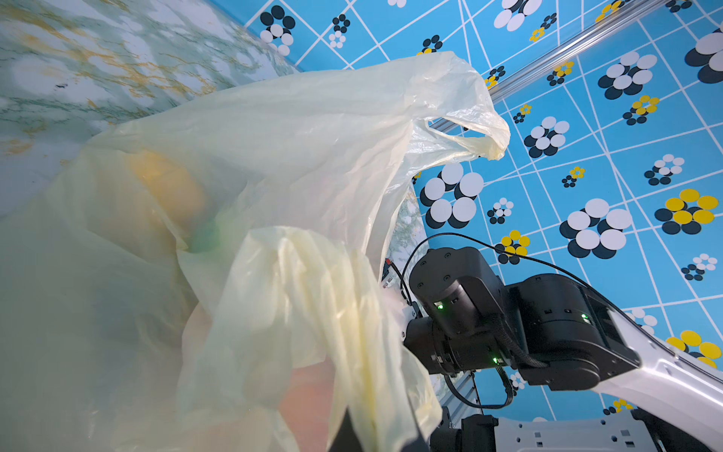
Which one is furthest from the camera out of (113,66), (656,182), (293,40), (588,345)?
(656,182)

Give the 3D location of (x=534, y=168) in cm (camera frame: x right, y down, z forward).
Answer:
(45.9, -11.0, 73.9)

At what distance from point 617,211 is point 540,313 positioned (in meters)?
0.60

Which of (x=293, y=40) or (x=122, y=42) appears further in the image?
(x=293, y=40)

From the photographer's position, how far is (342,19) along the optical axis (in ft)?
1.75

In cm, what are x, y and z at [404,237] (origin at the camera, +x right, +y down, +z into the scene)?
(8.0, 7.2, 71.4)

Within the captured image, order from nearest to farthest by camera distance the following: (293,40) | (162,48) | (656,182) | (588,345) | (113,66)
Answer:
(588,345)
(113,66)
(162,48)
(293,40)
(656,182)

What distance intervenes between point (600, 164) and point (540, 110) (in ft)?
0.70

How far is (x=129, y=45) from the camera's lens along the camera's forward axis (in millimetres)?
299

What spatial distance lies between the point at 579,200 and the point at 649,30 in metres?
0.43

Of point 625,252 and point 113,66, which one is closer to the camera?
point 113,66

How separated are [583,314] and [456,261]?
0.11 meters

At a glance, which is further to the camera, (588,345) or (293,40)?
(293,40)

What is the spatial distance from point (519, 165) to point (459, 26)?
1.312ft

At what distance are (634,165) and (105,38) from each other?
3.249 feet

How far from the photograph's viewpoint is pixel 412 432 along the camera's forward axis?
6.2 cm

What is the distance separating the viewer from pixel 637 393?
0.21 meters

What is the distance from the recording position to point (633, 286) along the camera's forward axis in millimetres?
583

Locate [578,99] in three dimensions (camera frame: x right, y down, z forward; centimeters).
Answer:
(55.7, -28.4, 70.2)

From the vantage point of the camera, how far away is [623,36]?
663 mm

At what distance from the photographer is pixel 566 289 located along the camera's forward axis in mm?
236

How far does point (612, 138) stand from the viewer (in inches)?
25.45

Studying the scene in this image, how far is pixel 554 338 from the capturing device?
0.21 m
